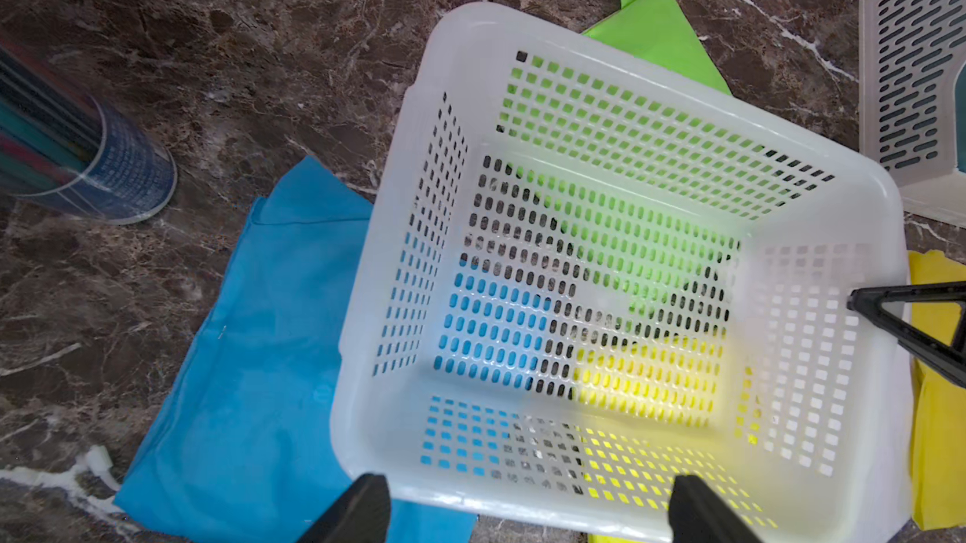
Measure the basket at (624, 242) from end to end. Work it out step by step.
Physical span ≈ 25.8 cm
Edges: (581, 530), (695, 83)
Span in pixels = √((695 - 581)² + (530 - 83)²) = 461 px
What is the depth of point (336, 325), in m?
0.284
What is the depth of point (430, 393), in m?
0.268
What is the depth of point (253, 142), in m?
0.303
